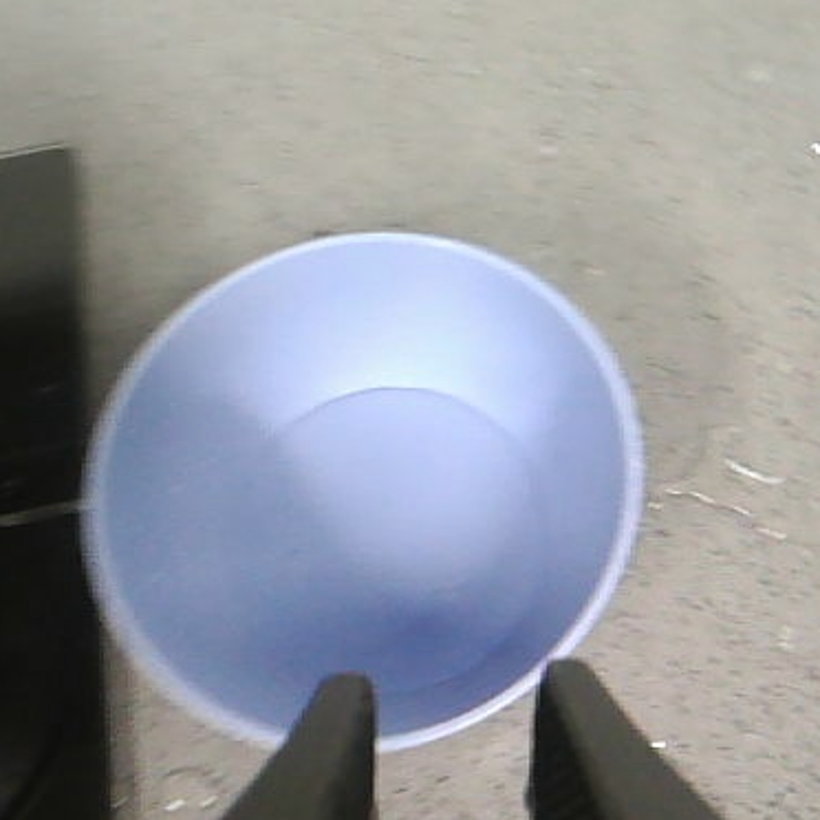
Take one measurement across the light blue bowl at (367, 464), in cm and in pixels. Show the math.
Physical span ≈ 15.1 cm
Opposite edges: (86, 474), (639, 504)
Span in pixels = √((639 − 86)² + (504 − 474)²) = 554 px
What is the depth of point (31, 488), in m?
0.37
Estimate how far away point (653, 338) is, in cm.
38.3
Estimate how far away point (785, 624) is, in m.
0.34
